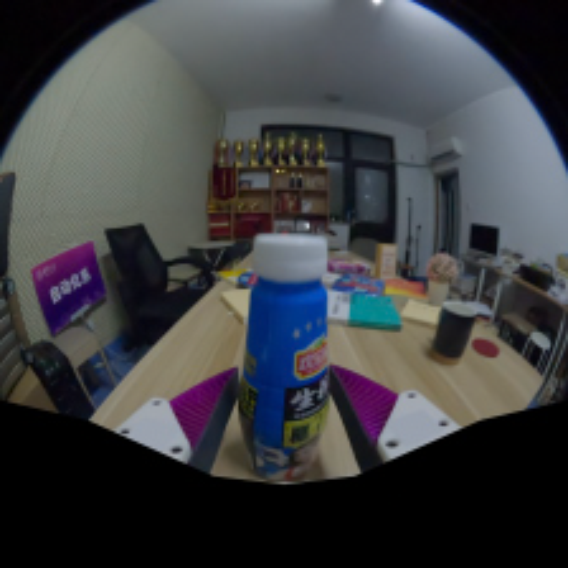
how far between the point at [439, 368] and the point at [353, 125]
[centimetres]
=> roughly 402.1 cm
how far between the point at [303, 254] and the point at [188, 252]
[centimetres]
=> roughly 291.5 cm
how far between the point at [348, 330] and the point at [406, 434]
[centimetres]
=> roughly 42.3 cm
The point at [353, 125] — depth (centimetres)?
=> roughly 296.7 cm
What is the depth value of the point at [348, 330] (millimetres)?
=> roughly 472 mm
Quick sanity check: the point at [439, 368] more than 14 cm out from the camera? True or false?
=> true
